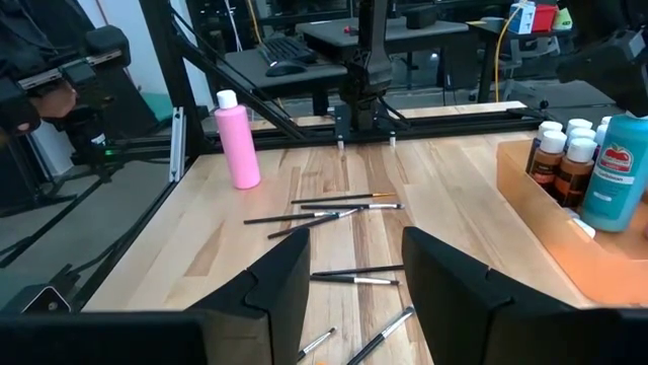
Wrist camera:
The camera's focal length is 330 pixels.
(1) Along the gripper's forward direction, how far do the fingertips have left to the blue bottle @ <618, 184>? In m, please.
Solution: Close to 0.251 metres.
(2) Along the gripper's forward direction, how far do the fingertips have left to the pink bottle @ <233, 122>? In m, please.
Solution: Close to 0.410 metres.
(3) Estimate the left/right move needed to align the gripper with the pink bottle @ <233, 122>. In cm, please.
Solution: Roughly 16.2 centimetres left for the pink bottle @ <233, 122>.
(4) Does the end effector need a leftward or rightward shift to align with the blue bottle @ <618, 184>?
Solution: Right for the blue bottle @ <618, 184>.
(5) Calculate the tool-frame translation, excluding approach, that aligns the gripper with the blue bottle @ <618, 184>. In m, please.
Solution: To line the gripper up with the blue bottle @ <618, 184> in its own frame, it should move 0.317 metres right and 0.077 metres down.
